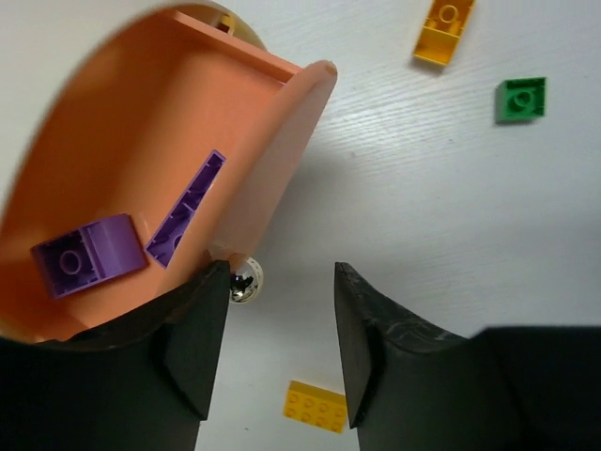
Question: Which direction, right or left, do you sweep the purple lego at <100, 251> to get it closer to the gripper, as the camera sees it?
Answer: right

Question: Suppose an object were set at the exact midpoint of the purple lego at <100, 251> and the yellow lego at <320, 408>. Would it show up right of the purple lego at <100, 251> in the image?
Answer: yes

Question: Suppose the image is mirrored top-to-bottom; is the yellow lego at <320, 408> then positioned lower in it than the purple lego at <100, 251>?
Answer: no

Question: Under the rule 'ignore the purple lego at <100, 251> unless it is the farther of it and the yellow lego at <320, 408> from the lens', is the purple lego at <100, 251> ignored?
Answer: yes

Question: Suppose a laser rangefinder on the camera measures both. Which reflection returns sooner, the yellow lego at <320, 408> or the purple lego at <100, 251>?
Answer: the purple lego

